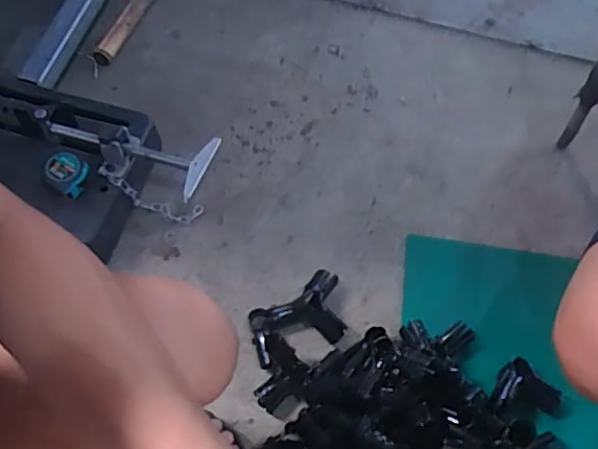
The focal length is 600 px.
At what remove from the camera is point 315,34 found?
43.58 inches

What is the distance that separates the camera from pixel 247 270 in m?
0.90

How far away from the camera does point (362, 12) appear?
44.89 inches

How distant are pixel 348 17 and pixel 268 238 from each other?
0.48m

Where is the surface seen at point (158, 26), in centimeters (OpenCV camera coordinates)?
(-26.2, -36.7, 111.2)

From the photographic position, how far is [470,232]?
954 millimetres

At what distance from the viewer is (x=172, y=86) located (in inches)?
41.61

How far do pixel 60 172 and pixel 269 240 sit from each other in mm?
321

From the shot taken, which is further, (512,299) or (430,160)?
(430,160)

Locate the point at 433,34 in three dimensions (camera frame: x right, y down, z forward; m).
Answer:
(0.253, -0.357, 1.126)

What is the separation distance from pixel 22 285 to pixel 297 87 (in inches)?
30.38

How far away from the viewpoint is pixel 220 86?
1.06 meters

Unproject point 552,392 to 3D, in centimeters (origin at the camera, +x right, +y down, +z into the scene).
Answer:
(35.1, 23.2, 82.7)

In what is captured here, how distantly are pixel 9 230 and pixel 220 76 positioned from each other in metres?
0.74

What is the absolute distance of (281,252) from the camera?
3.028 ft

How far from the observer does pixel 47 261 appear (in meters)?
0.38

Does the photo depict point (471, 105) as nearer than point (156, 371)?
No

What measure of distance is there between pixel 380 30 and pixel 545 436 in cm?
75.0

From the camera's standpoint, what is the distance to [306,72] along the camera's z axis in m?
1.08

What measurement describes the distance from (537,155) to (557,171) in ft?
0.15

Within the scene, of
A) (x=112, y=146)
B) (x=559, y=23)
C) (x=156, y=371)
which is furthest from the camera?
(x=559, y=23)

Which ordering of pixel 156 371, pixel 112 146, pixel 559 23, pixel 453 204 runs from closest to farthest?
pixel 156 371, pixel 112 146, pixel 453 204, pixel 559 23

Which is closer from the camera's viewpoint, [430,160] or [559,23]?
[430,160]
